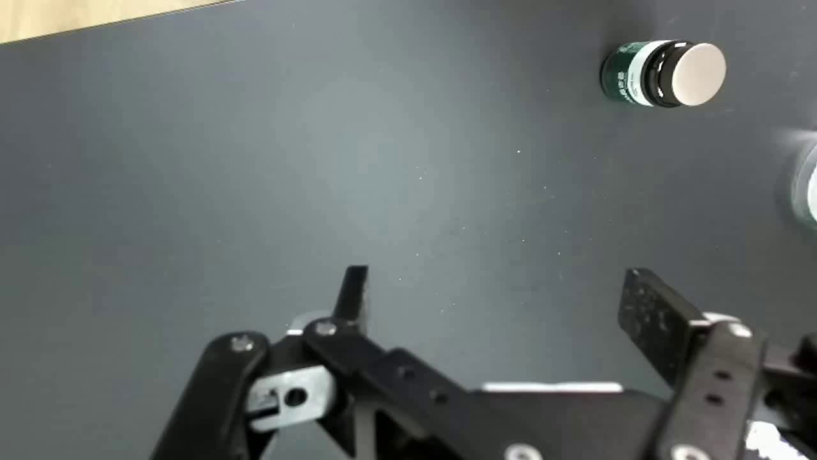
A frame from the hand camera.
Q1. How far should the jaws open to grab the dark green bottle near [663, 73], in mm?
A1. about 64 mm

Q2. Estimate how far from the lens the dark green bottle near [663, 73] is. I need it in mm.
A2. about 447 mm

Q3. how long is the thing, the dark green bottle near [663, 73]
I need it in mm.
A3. about 122 mm

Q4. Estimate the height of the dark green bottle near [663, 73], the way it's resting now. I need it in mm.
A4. about 120 mm

